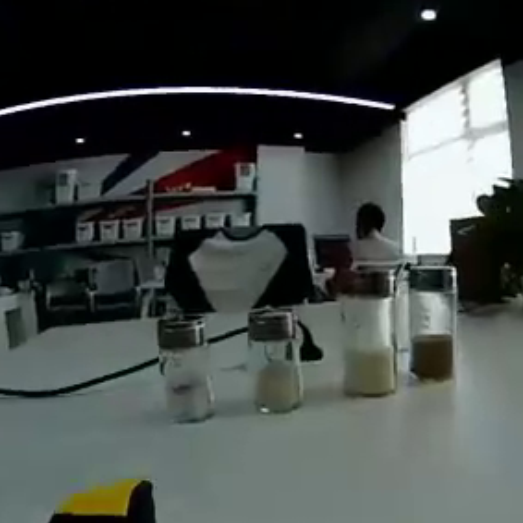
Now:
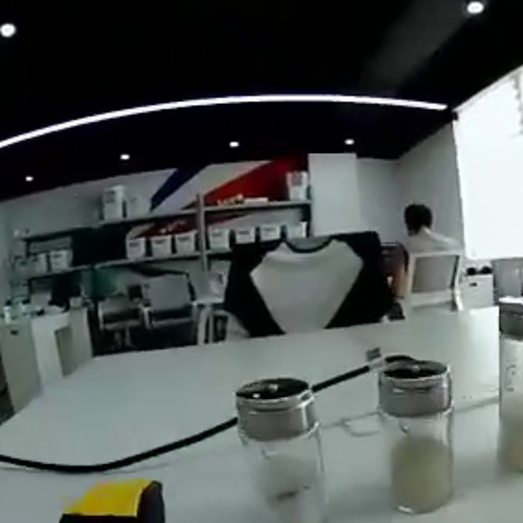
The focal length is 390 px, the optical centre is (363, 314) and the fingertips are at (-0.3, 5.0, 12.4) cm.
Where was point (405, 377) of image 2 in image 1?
[266, 316]
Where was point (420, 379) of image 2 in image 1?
[273, 317]
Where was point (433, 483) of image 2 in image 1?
[285, 393]
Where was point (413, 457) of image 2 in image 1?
[272, 376]
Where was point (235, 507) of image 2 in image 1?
[151, 409]
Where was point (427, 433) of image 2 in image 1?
[284, 360]
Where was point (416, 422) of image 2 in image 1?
[272, 347]
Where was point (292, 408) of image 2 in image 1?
[190, 328]
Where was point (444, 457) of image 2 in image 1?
[294, 376]
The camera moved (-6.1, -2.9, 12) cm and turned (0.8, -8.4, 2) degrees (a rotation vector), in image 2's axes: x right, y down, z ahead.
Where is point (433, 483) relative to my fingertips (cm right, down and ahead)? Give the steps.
In image 1: (285, 393)
Lens distortion: too large to triangulate
Estimated depth ≈ 21.7 cm
Right of the camera ≈ 4.2 cm
Down from the camera ≈ 10.2 cm
From the fingertips = (right, down, depth) − fingertips = (4.2, 10.2, 21.7) − (-0.3, 5.0, 12.4) = (4.5, 5.2, 9.3) cm
Between the fingers? no
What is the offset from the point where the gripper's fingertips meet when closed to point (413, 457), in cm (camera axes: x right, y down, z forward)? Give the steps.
In image 1: (272, 376)
Lens distortion: too large to triangulate
Estimated depth ≈ 21.4 cm
Right of the camera ≈ 2.8 cm
Down from the camera ≈ 8.3 cm
From the fingertips = (right, down, depth) − fingertips = (2.8, 8.3, 21.4) − (-0.3, 5.0, 12.4) = (3.1, 3.3, 9.0) cm
Between the fingers? no
